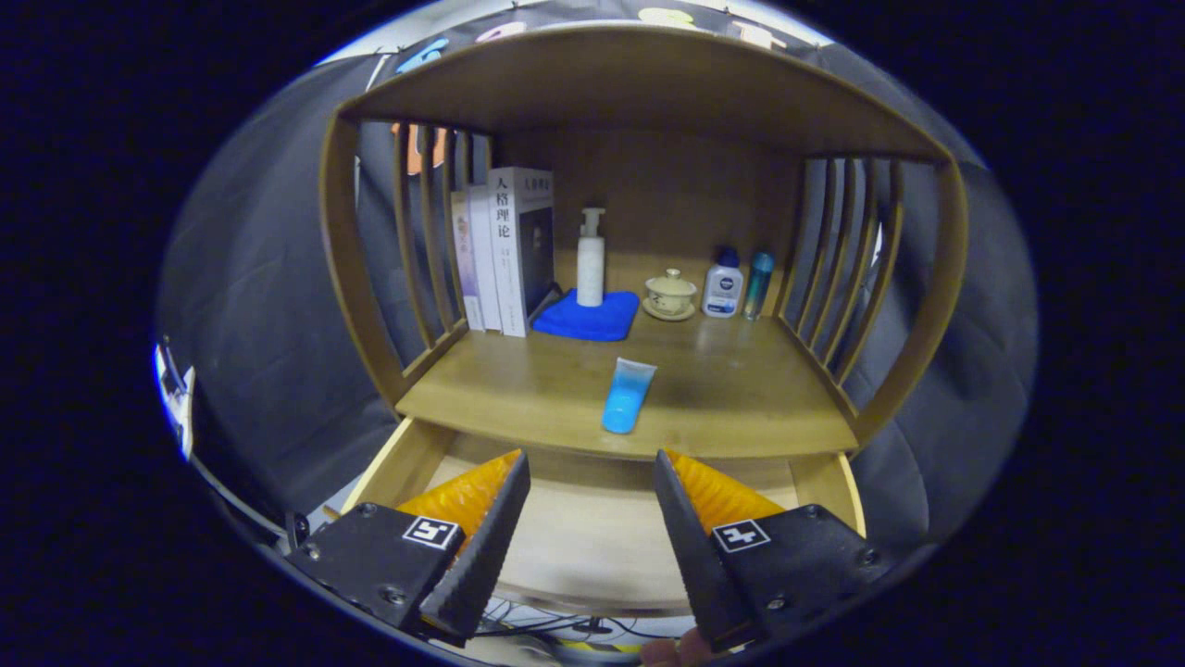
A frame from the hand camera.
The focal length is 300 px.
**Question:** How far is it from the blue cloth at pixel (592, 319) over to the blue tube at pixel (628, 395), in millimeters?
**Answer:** 192 mm

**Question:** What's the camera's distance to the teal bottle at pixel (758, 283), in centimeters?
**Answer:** 46.6 cm

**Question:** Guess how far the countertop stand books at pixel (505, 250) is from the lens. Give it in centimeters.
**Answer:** 35.4 cm

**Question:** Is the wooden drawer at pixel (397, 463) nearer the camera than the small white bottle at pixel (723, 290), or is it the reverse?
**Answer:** the wooden drawer

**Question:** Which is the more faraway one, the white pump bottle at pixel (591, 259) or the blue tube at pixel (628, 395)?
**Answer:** the white pump bottle

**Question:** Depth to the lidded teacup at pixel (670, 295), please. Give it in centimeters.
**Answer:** 44.0 cm

